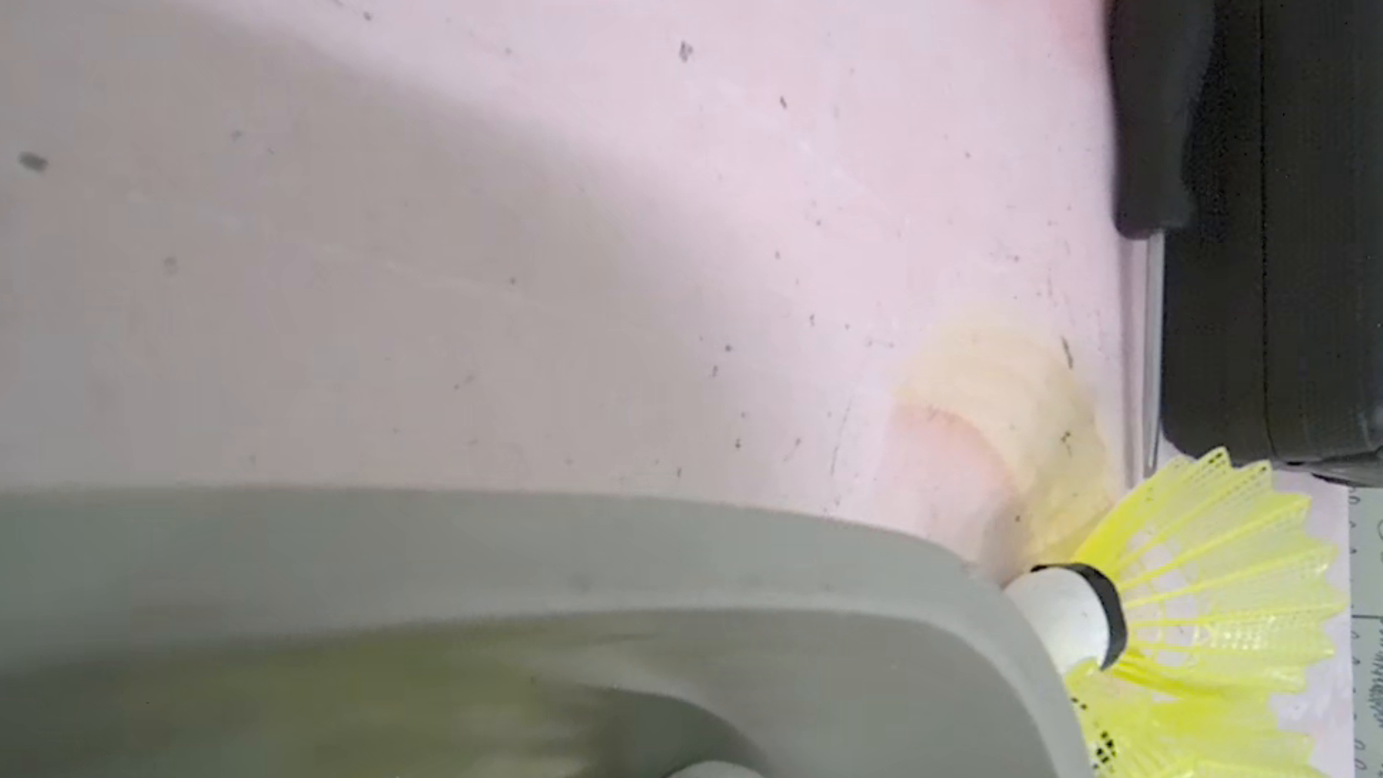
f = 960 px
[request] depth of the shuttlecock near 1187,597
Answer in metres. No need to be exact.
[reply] 0.23 m.
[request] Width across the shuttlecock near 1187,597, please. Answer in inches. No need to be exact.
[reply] 2 in.
